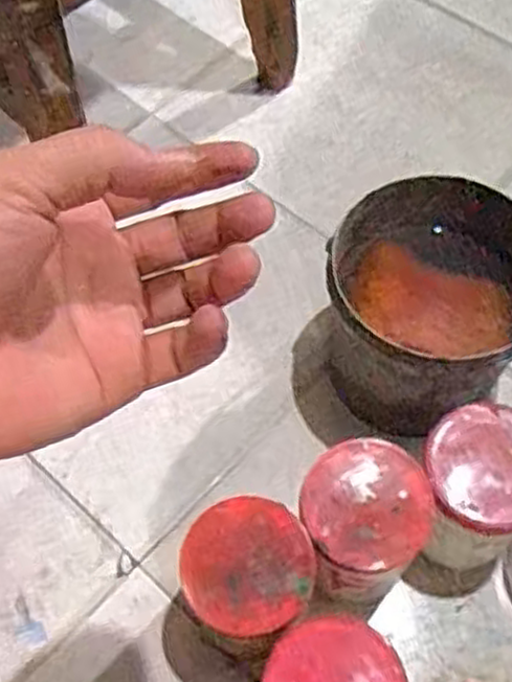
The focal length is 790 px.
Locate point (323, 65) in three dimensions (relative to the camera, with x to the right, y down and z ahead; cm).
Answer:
(8.7, -35.9, 103.9)

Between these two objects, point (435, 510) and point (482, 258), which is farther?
point (482, 258)

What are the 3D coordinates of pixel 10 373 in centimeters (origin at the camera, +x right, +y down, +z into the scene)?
(-7.5, 1.0, 24.1)

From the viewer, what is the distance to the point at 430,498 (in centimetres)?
61.2

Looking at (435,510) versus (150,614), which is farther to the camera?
(150,614)

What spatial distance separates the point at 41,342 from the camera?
257 millimetres

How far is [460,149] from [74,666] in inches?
28.38

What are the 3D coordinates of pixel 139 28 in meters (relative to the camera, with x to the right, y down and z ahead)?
(-0.158, -0.422, 1.073)

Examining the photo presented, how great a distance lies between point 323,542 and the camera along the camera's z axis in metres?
0.604

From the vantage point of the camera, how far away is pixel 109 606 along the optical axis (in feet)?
2.347

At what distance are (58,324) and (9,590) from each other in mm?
539

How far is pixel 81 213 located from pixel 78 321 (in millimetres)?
37

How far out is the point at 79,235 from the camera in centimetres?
27.7

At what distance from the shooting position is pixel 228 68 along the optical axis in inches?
41.47

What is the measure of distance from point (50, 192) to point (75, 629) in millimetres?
572

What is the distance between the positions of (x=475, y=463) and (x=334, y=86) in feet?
1.931

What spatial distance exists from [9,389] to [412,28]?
97.9cm

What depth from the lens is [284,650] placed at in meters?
0.556

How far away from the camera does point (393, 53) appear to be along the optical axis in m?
1.051

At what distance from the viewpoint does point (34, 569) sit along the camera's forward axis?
734mm
